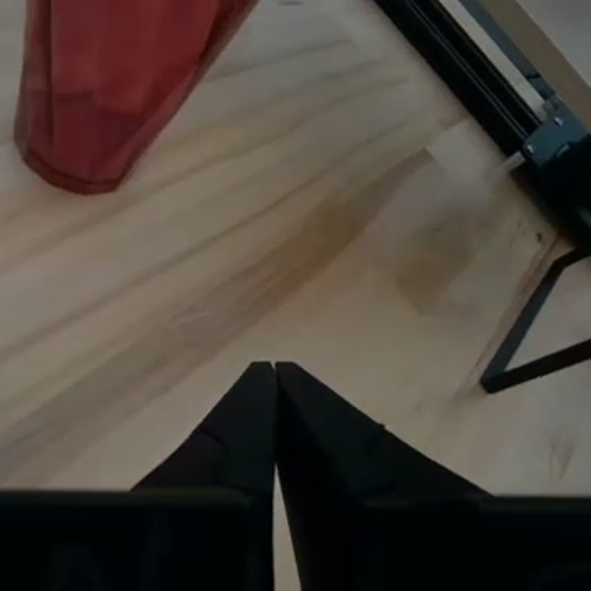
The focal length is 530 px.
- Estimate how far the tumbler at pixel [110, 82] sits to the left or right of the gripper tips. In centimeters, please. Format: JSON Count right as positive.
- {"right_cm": -5.7}
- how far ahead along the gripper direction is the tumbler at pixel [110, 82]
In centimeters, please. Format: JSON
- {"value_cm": 12.9}
